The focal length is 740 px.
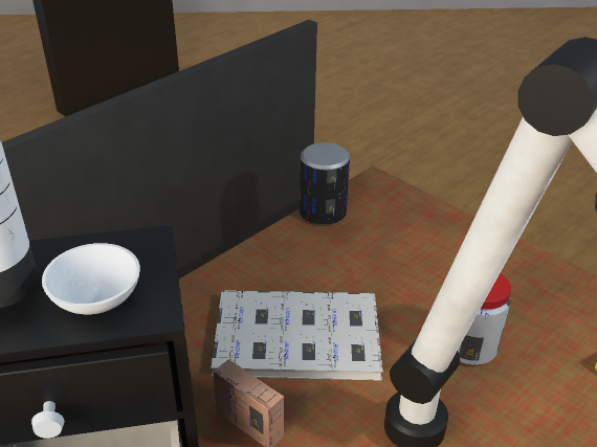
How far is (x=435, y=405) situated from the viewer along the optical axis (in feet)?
2.61

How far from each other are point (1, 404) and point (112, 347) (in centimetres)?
11.3

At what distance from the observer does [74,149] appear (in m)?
1.01

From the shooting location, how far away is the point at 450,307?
0.69 metres

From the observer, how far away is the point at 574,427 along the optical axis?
2.785ft

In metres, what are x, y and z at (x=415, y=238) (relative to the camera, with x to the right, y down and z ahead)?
(0.177, 0.023, 1.130)

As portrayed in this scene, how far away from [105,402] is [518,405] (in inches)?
19.18

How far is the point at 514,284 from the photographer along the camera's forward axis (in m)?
1.05

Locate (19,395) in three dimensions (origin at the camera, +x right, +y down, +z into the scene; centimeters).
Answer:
(-24.7, 15.2, 63.5)

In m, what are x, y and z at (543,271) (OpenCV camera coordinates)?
(0.348, 0.069, 1.070)

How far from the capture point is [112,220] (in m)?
1.11

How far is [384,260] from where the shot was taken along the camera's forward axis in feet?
3.56

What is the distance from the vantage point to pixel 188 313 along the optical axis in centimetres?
99.0

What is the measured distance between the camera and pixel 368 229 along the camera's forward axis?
1.15 metres
